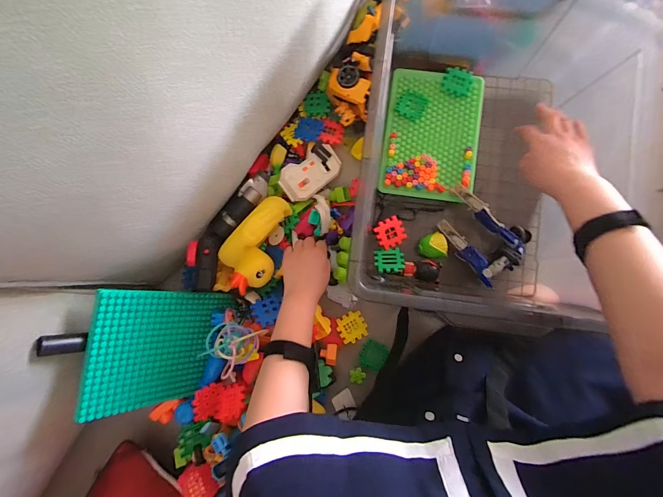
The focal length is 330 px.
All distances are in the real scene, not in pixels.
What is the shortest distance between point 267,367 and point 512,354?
39.0cm

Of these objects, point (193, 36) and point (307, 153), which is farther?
point (307, 153)

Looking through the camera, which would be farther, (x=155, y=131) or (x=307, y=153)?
(x=307, y=153)

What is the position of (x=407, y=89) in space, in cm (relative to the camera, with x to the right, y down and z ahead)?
(14.7, -30.7, 62.6)

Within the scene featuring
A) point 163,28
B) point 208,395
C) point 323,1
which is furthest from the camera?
point 208,395

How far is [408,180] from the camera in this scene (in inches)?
23.77

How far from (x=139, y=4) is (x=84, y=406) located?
18.62 inches

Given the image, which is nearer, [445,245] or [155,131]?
[155,131]

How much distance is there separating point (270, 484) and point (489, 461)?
7.56 inches

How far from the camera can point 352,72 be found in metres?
0.571

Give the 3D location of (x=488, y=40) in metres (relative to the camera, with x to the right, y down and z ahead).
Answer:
(0.301, -0.400, 0.625)

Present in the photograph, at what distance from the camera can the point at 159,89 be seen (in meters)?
0.325

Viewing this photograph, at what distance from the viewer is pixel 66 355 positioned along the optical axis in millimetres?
448

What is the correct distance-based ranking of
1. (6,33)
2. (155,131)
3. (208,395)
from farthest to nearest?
(208,395), (155,131), (6,33)

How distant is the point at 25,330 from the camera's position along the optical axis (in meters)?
0.415

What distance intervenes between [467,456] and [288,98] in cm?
54.5

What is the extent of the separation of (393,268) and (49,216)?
0.476 meters

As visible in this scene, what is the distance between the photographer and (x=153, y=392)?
50.6cm

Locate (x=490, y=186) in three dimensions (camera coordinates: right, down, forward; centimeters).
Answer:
(31.8, -12.4, 65.0)

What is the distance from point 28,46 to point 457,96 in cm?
61.4

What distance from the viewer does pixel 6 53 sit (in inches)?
8.95

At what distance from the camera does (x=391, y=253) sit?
1.990 ft

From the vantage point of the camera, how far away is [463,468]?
0.929 feet
